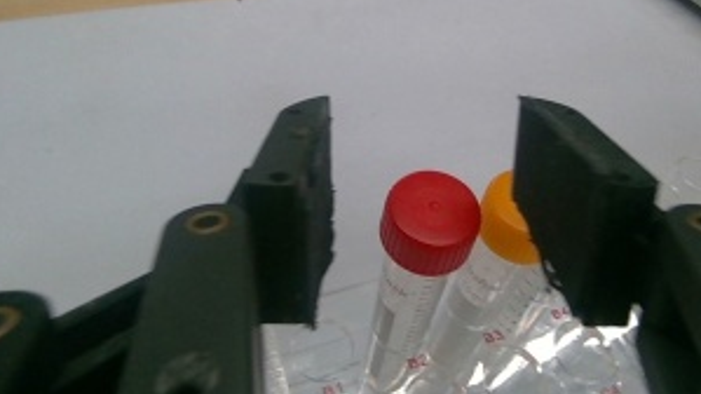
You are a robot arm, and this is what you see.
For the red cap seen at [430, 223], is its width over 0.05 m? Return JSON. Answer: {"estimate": false}
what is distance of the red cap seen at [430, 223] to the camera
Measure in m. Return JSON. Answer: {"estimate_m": 0.106}
